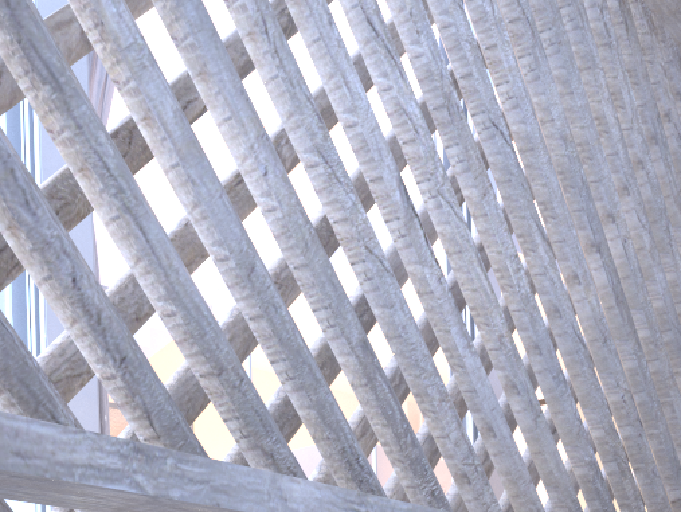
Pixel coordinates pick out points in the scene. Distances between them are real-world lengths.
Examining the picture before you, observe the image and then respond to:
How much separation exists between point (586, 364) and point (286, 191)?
56cm

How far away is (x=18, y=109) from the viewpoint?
3.30m

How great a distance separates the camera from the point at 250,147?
0.93 m

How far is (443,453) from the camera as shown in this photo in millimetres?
1084

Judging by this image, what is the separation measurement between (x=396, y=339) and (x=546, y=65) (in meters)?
0.49

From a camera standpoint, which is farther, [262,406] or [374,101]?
[374,101]

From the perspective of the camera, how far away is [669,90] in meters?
1.77

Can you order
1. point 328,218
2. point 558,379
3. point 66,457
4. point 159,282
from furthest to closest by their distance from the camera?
point 558,379, point 328,218, point 159,282, point 66,457

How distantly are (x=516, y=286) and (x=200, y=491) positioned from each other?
667mm

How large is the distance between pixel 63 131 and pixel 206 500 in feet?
0.85

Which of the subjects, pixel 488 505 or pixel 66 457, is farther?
pixel 488 505

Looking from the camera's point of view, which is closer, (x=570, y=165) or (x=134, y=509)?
(x=134, y=509)

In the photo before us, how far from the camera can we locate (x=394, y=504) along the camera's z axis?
81cm

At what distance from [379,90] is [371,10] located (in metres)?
0.06

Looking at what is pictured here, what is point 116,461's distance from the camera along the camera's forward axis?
1.99 ft

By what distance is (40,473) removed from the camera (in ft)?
1.85

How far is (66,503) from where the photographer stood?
635mm

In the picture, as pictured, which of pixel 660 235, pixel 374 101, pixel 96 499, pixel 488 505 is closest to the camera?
pixel 96 499

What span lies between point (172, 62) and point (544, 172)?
186 inches

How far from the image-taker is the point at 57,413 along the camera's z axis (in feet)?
2.26

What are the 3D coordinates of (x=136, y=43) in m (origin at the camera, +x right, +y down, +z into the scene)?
(-0.13, -0.13, 0.84)

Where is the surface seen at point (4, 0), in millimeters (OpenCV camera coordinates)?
(-194, -135, 762)

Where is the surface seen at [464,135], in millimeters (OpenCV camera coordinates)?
(124, -111, 1212)
